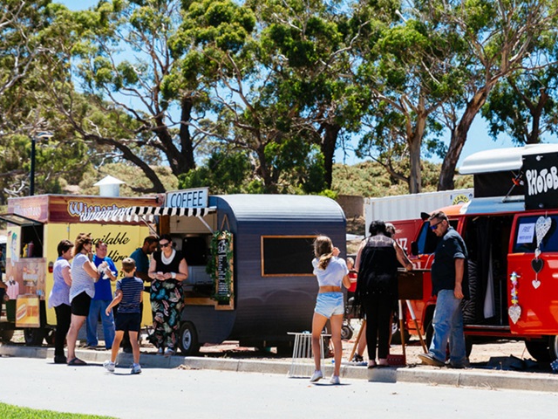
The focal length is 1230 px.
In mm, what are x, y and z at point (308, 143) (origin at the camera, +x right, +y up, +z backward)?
(1057, 2378, -44493)

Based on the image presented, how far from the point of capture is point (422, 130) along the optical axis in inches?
1661

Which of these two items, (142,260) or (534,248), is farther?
(142,260)

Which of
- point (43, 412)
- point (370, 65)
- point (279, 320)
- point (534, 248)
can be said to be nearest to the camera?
point (43, 412)

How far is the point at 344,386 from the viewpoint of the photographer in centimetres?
1407

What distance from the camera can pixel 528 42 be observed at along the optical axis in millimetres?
39683

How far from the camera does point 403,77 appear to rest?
39530 millimetres

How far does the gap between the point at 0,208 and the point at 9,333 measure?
47.0m

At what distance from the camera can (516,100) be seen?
1744 inches

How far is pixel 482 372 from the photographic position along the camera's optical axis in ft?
46.0

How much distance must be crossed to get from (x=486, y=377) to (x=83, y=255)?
21.3ft

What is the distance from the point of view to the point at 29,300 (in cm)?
2118

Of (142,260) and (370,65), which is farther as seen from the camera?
(370,65)

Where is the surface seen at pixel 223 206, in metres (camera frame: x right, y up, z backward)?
(-0.82, 0.05, -18.36)

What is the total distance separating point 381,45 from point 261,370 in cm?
2445

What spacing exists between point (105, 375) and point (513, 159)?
19.4 feet

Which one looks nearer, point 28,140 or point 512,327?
point 512,327

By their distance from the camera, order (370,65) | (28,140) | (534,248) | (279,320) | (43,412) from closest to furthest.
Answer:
(43,412), (534,248), (279,320), (370,65), (28,140)

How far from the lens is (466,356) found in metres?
15.1

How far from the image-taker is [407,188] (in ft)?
202

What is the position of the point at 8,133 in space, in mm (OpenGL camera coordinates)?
(-12180, 3396, -55986)

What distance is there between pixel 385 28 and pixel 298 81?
3.53 metres

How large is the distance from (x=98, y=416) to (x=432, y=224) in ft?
18.6
